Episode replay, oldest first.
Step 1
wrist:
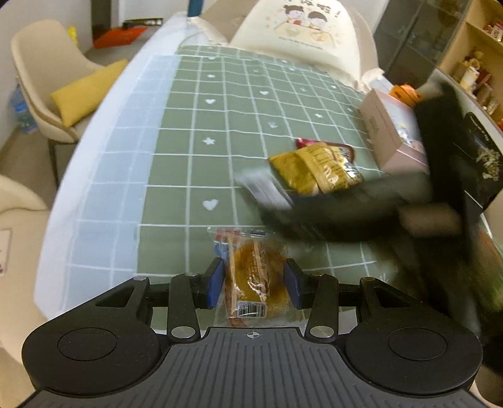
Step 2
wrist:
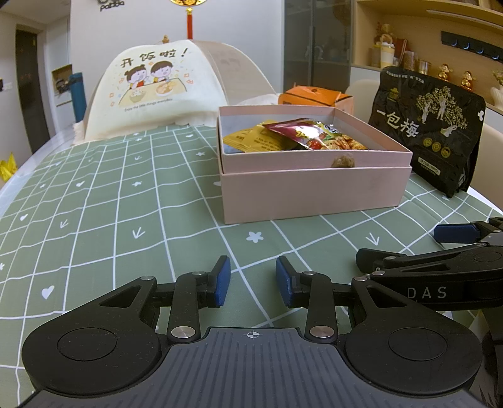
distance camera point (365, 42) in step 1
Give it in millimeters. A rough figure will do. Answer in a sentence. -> Point (365, 42) in step 1 has a depth from the camera of 657 millimetres.
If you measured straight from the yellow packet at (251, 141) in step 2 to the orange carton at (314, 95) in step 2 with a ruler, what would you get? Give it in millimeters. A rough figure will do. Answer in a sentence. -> Measured point to point, the yellow packet at (251, 141) in step 2 and the orange carton at (314, 95) in step 2 are 256 millimetres apart.
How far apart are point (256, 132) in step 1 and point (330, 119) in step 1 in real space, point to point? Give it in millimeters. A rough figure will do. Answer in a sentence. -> Point (256, 132) in step 1 and point (330, 119) in step 1 sit about 166 millimetres from each other.
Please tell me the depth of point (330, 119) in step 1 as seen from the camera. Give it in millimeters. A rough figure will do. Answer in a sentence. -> Measured from the camera, point (330, 119) in step 1 is 395 millimetres away.
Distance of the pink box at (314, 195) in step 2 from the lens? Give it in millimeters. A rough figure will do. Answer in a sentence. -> From the lens, the pink box at (314, 195) in step 2 is about 206 millimetres away.
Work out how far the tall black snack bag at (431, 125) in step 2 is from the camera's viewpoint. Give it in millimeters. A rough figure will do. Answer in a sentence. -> The scene depth at the tall black snack bag at (431, 125) in step 2 is 271 millimetres.
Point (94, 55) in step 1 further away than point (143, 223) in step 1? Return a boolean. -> true
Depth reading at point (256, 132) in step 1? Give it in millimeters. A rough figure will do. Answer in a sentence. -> Point (256, 132) in step 1 lies at roughly 322 millimetres from the camera.
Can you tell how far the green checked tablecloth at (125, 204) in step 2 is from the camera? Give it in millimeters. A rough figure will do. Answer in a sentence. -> The green checked tablecloth at (125, 204) in step 2 appears at a camera distance of 236 millimetres.
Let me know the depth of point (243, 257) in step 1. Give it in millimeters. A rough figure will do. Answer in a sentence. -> Relative to the camera, point (243, 257) in step 1 sits at a depth of 133 millimetres.
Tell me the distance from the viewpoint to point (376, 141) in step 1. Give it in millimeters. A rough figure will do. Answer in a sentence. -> Measured from the camera, point (376, 141) in step 1 is 368 millimetres away.
